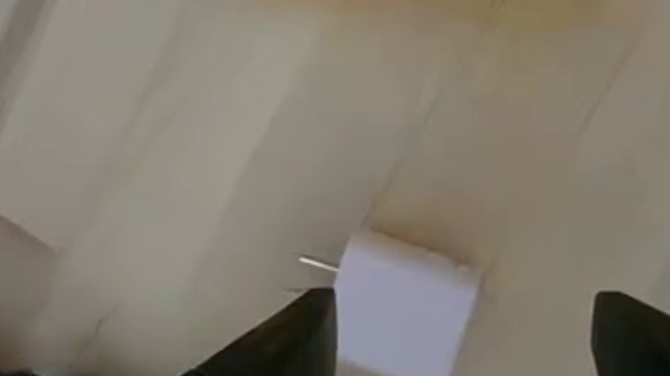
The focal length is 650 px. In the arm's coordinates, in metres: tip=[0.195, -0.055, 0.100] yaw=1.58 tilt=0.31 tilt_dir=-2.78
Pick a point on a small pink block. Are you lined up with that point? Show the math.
Small pink block: at (408, 309)
Going straight down, the gripper lands at: (455, 240)
Gap right in the picture ≈ -0.015 m
Gap up in the picture ≈ -0.019 m
Picture right, in the arm's axes = (cos(yaw), sin(yaw)) = (cos(1.58), sin(1.58)) = (-0.009, 1.000)
Picture up, in the arm's axes = (-sin(yaw), cos(yaw)) = (-1.000, -0.009)
Move = gap right * picture right + gap up * picture up = -0.015 * (-0.009, 1.000) + (-0.019) * (-1.000, -0.009) = (0.019, -0.015) m
Target = tip + move = (0.195, -0.055) + (0.019, -0.015) = (0.214, -0.070) m
Length of the move = sqrt(0.019^2 + (-0.015)^2) = 0.024 m
Lined up (within 0.02 m)? 0.024 >= 0.02, so no
